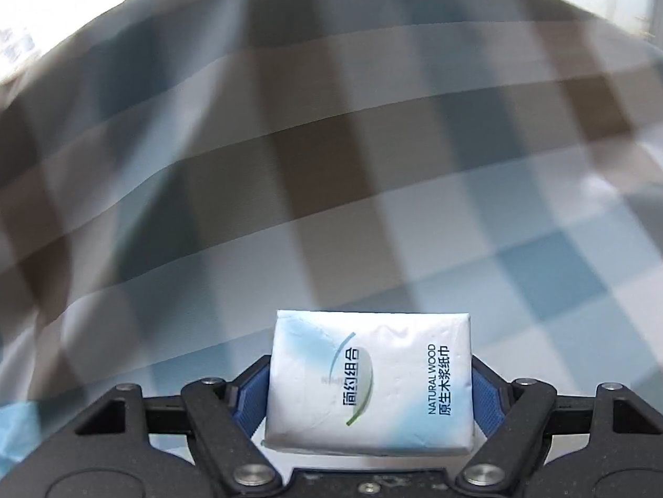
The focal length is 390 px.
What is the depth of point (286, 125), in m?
0.243
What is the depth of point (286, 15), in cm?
22.9
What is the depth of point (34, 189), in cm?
21.2
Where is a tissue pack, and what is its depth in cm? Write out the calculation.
Pixel: (356, 384)
Opposite edges: (269, 381), (471, 385)
Apparent span = √((471 - 269)² + (385 - 381)²) = 202 px
Real span ≈ 6.6 cm
Distance = focal length × real span / apparent span = 390 × 6.6 / 202 = 12.7 cm
